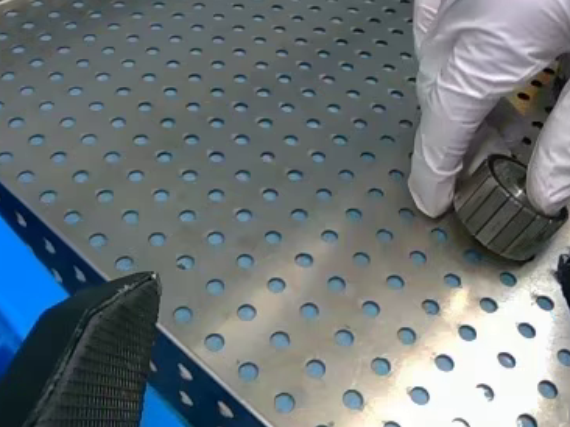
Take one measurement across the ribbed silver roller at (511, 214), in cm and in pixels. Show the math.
Actual size ≈ 4.1 cm
Edge pixels: (471, 174), (543, 246)
Apparent size = √((543 - 471)² + (246 - 174)²) = 102 px
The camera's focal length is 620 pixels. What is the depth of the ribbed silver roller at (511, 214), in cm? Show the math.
Depth = focal length × actual size / apparent size = 620 × 4.1 / 102 = 24.9 cm
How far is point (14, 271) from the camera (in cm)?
14.3
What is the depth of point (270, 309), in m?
0.231
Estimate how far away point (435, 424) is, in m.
0.208
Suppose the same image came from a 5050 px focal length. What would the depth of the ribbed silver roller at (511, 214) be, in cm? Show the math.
Depth = focal length × actual size / apparent size = 5050 × 4.1 / 102 = 203.0 cm
